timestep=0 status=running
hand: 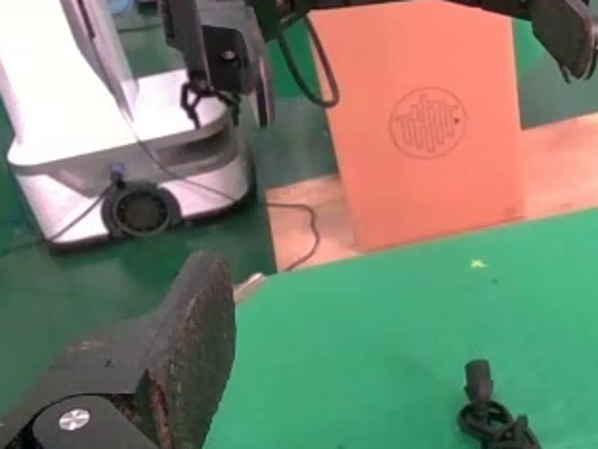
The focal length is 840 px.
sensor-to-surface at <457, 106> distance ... 1.29 m
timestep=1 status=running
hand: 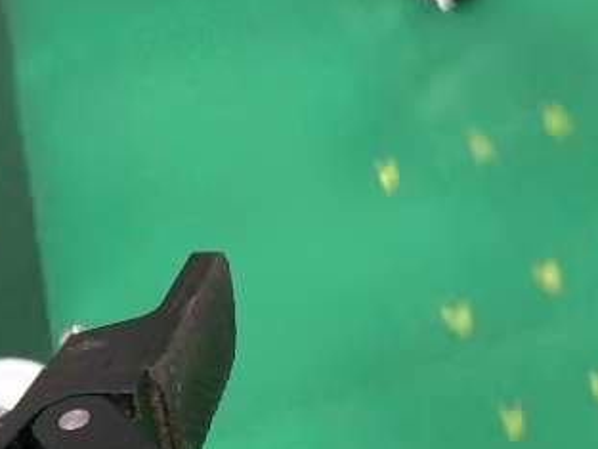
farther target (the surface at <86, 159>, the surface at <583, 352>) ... the surface at <86, 159>
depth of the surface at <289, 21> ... 0.49 m
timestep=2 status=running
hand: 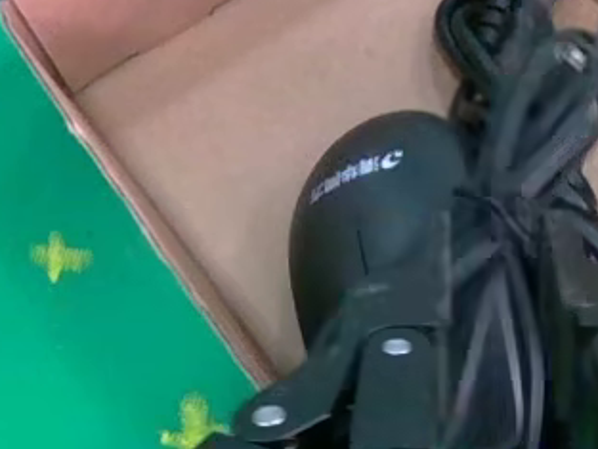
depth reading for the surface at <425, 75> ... 0.27 m
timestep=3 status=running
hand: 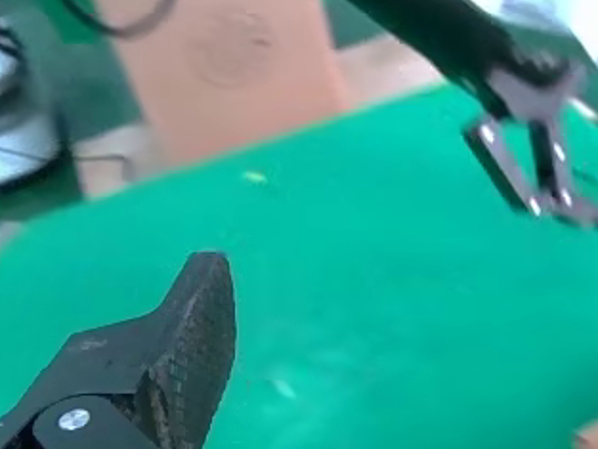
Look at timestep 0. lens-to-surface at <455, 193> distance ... 1.38 m
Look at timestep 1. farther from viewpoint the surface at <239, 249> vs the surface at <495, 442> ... the surface at <239, 249>
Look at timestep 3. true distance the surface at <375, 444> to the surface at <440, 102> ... 0.35 m
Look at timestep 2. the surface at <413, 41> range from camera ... 0.28 m
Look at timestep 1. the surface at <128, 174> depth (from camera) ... 0.45 m
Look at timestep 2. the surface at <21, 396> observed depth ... 0.25 m
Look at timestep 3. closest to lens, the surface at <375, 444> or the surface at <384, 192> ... the surface at <375, 444>
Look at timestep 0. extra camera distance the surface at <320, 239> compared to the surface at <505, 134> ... 0.27 m
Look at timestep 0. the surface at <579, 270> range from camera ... 0.70 m
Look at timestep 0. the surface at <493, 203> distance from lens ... 1.38 m
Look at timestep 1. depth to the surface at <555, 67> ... 0.45 m
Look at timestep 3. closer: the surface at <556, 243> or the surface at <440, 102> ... the surface at <556, 243>
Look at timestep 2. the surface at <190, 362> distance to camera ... 0.25 m
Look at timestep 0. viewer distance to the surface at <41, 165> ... 1.67 m
